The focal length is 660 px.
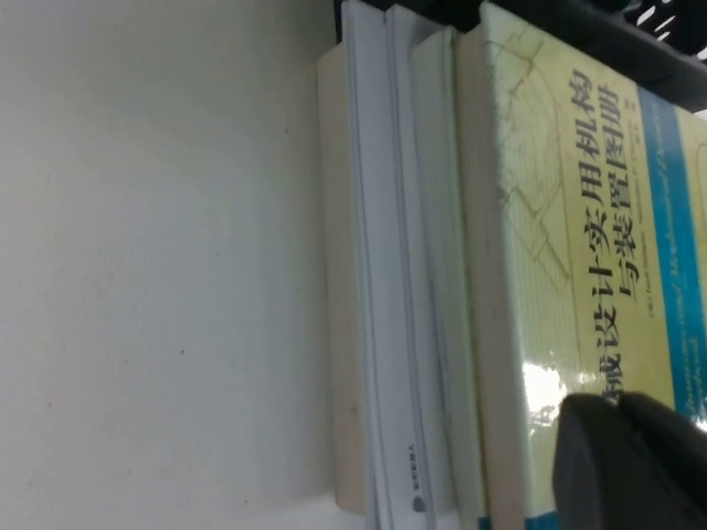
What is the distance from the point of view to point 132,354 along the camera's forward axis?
0.23 m

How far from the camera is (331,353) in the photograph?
28.1cm

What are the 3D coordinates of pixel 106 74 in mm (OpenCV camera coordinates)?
(-86, -71, 239)

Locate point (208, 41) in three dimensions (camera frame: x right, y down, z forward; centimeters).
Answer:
(-5.7, -9.4, 27.1)

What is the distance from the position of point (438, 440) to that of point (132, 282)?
123 millimetres

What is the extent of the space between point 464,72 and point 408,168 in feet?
0.14

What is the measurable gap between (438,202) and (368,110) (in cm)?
4.6

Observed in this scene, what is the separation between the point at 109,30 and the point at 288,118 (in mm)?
79

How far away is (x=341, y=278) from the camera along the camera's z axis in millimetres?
276

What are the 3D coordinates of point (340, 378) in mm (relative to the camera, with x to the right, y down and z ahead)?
(-4, 43, 274)

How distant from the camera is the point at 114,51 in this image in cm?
24.3

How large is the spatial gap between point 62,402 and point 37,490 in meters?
0.03

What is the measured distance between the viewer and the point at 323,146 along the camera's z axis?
0.29 metres

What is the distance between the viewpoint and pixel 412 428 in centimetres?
24.4

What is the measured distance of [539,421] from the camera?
0.22m

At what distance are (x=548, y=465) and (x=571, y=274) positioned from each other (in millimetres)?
70

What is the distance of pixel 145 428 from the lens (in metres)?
0.23

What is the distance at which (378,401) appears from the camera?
0.787 ft
